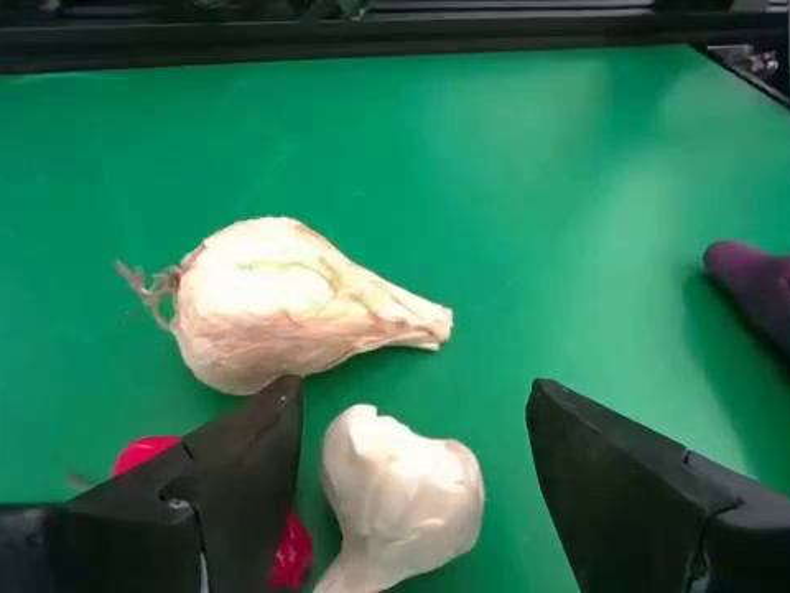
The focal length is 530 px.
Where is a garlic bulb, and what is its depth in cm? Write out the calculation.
Location: (400, 476)
Edges: (328, 498), (482, 506)
Size in pixels = sqrt((482 - 328)^2 + (506 - 498)^2) = 154 px
Physical size: about 2.9 cm
Depth = focal length * physical size / size in pixels = 530 * 2.9 / 154 = 10.0 cm
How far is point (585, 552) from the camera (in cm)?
8.5
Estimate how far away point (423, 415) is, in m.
0.135
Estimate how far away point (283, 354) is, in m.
0.112
